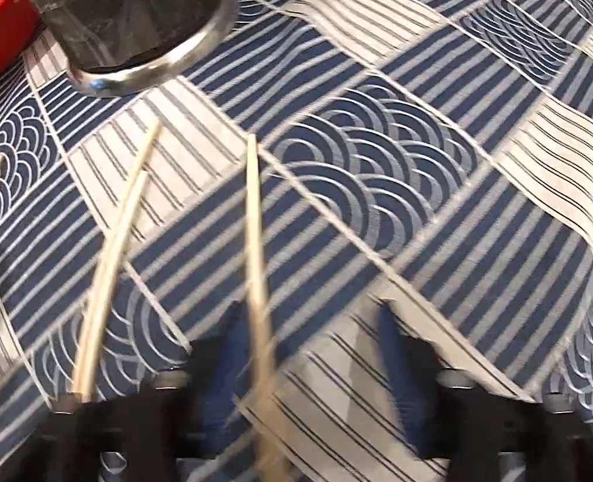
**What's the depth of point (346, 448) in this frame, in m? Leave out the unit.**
0.113

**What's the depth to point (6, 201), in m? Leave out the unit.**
0.153

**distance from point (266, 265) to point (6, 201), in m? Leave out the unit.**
0.156

